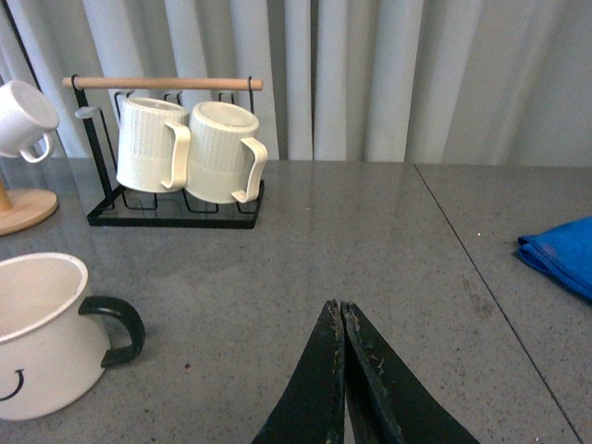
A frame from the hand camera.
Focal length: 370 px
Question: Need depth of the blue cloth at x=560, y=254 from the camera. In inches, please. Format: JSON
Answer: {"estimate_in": 16.1}

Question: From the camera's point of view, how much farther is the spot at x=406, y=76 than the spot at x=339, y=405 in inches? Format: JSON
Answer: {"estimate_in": 22.1}

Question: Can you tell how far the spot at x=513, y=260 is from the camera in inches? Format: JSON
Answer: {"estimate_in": 17.3}

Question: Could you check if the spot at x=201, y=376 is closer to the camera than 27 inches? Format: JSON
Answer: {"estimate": true}

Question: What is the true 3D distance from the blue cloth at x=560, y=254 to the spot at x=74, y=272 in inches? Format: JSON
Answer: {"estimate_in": 19.1}

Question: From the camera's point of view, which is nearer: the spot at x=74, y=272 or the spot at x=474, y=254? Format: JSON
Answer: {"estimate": "spot at x=74, y=272"}

